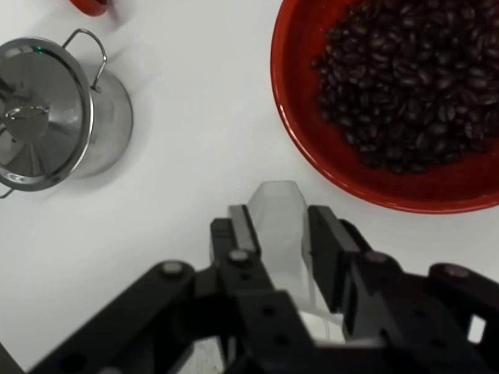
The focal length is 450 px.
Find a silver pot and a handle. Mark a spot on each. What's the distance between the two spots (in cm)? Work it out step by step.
Silver pot: at (49, 122), depth: about 29.2 cm
Handle: at (79, 31), depth: about 35.2 cm
Gap across the image: about 7.9 cm
Depth gap = 35.2 - 29.2 = 6.0 cm
Straight-line distance = sqrt(gap across the image^2 + depth gap^2) = sqrt(7.9^2 + 6.0^2) = 9.9 cm
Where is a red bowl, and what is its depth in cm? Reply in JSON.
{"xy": [492, 178], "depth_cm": 23.2}
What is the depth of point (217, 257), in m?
0.13
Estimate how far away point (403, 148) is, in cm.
26.4
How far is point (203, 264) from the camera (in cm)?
34.0
